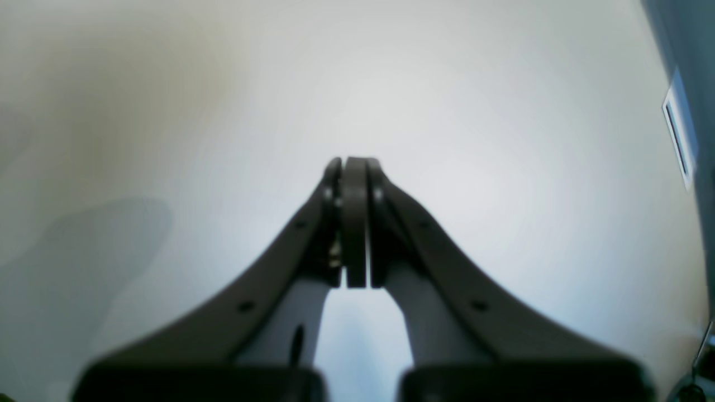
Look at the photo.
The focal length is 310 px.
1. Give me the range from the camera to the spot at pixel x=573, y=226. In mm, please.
Roughly 412 millimetres.
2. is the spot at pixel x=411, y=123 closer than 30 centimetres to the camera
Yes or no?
Yes.
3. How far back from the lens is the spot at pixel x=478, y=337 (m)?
I'd say 0.050 metres.
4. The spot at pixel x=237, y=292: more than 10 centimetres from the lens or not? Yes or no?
No.
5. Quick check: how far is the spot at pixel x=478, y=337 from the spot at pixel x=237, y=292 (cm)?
Straight line: 4.5 centimetres.
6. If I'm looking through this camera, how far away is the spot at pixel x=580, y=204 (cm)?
The camera is 41.3 centimetres from the spot at pixel x=580, y=204.
